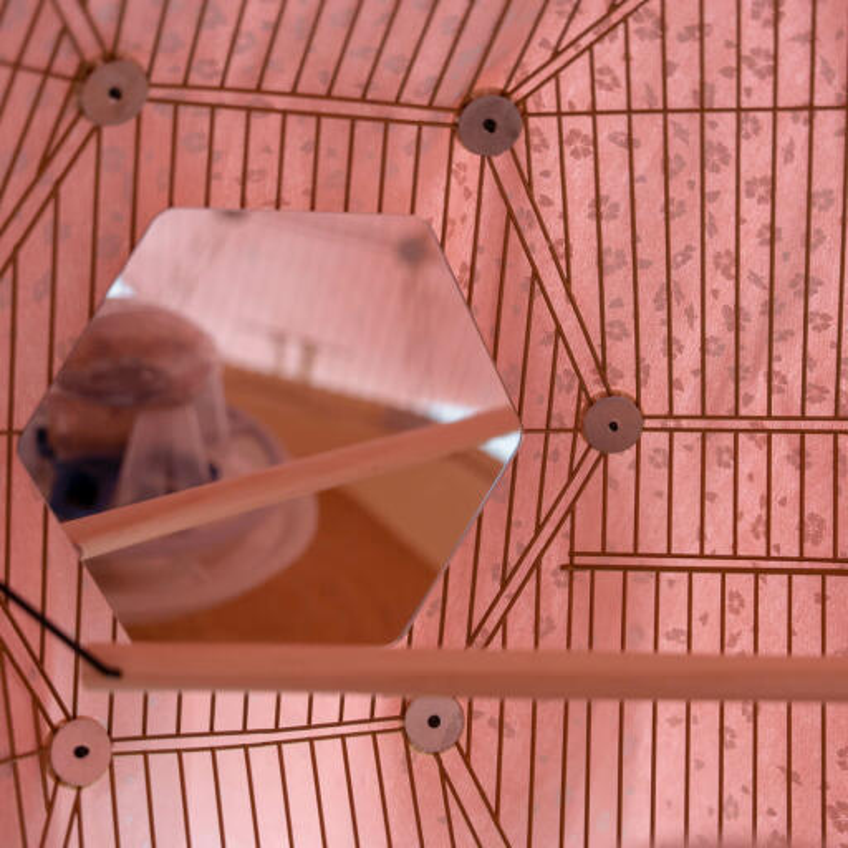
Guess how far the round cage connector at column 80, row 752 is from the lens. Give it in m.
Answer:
Around 0.532 m
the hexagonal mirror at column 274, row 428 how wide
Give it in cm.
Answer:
Around 13.8 cm
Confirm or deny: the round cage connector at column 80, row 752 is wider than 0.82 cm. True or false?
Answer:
True
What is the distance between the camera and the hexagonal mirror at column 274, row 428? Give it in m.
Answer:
Around 0.617 m
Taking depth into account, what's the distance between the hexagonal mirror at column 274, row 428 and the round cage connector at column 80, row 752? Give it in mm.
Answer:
Around 130 mm
